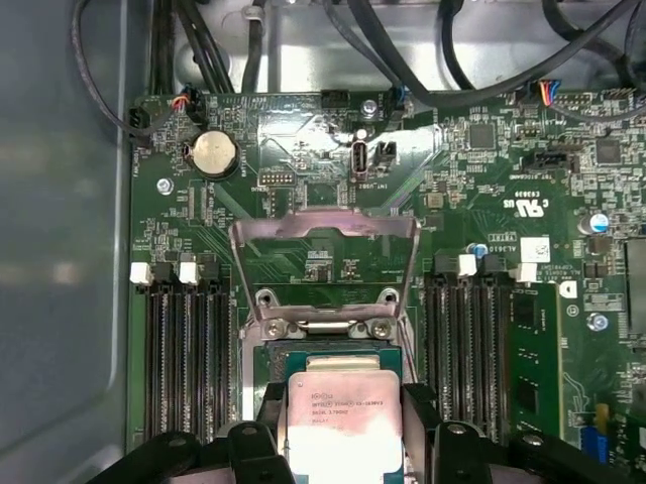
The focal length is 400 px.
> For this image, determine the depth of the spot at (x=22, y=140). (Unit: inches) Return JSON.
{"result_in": 5}
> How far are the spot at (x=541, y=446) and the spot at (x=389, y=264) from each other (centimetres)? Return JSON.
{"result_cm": 9}
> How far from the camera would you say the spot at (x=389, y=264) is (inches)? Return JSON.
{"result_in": 7}
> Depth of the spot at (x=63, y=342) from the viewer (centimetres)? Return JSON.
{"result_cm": 14}
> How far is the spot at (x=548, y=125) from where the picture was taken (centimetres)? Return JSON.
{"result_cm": 18}
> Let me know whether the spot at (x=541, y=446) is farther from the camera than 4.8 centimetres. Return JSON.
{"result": true}
